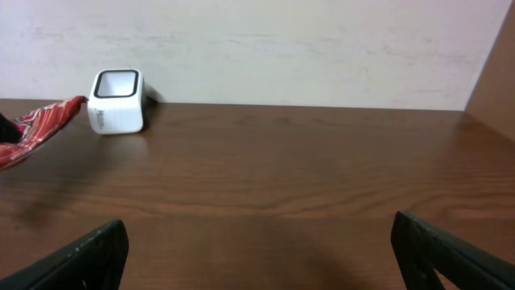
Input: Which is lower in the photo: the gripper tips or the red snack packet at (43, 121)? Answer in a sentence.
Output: The gripper tips are lower in the photo.
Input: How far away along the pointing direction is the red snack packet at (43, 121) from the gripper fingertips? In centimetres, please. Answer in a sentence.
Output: The remaining forward travel before the fingers are even with the red snack packet at (43, 121) is 20.3 cm.
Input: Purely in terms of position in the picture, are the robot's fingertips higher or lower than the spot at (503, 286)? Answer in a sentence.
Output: The robot's fingertips are higher in the picture.
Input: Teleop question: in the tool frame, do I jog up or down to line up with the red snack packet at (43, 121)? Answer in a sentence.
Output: In the gripper's own frame, pointing straight at the red snack packet at (43, 121) requires the gripper to move down.
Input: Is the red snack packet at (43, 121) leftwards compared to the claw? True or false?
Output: True
